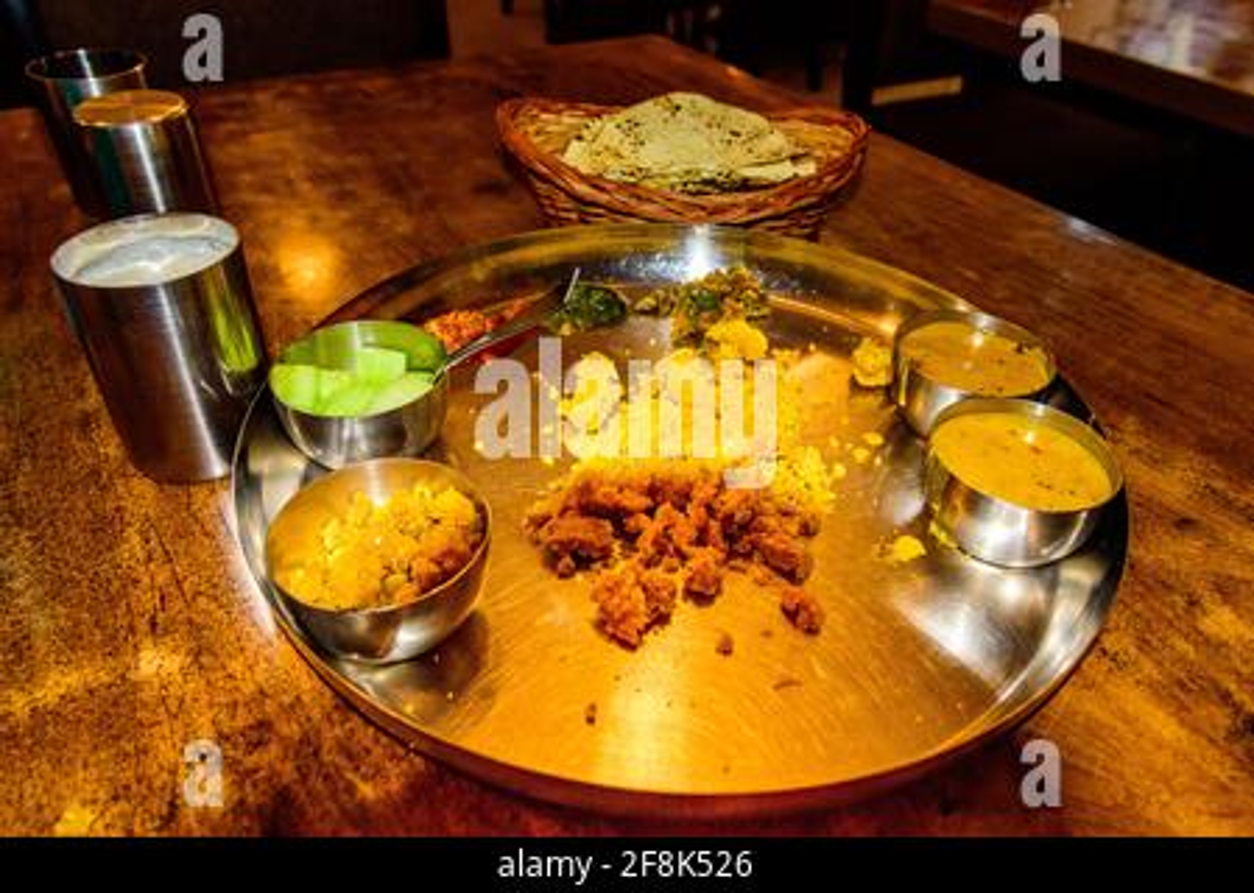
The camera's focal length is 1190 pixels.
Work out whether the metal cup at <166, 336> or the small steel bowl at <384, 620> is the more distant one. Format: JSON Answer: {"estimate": "metal cup"}
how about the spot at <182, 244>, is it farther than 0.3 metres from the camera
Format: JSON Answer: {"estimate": true}
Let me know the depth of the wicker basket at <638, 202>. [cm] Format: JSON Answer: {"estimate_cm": 59.7}
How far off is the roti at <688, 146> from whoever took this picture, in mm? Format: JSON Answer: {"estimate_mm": 661}
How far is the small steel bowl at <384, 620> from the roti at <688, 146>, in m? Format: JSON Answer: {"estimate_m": 0.369}
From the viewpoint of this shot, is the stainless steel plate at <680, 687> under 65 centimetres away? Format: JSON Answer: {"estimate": true}
